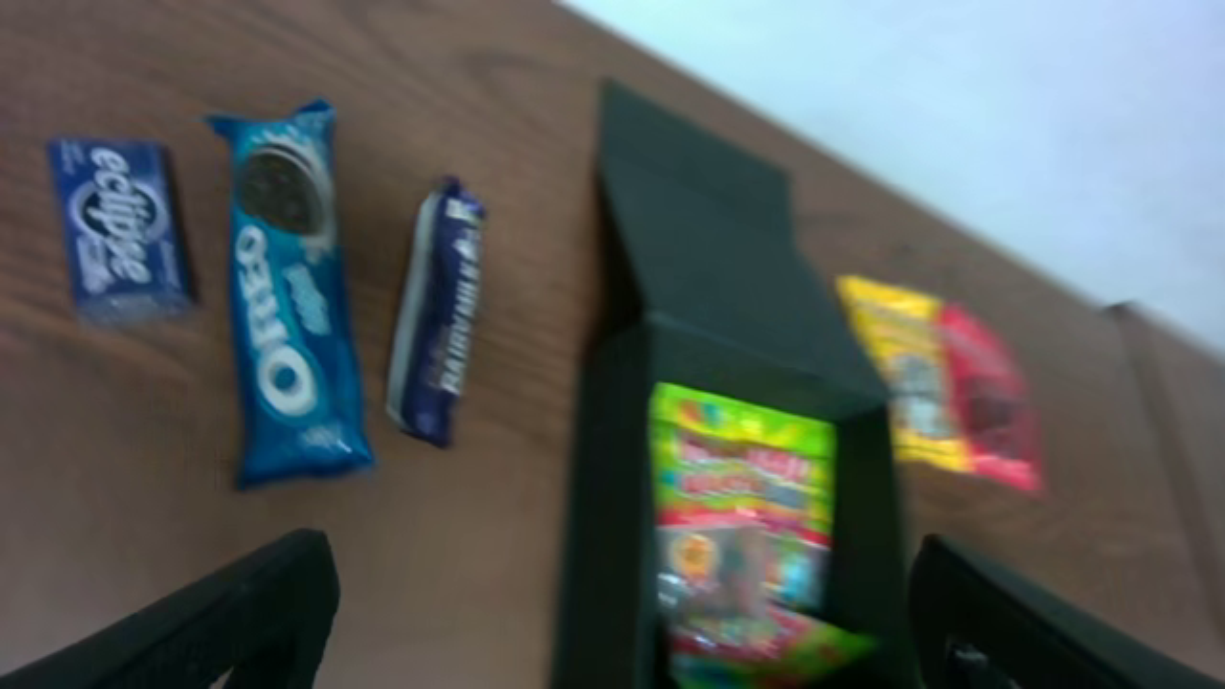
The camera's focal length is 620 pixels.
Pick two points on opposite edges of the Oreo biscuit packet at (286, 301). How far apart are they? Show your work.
Real span ~ 16.5 cm
Edge pixels: (267, 121), (306, 473)
Apparent span = sqrt((306 - 267)**2 + (473 - 121)**2) = 354 px
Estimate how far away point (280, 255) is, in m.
0.273
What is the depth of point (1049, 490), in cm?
64.2
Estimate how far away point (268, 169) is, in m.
0.283
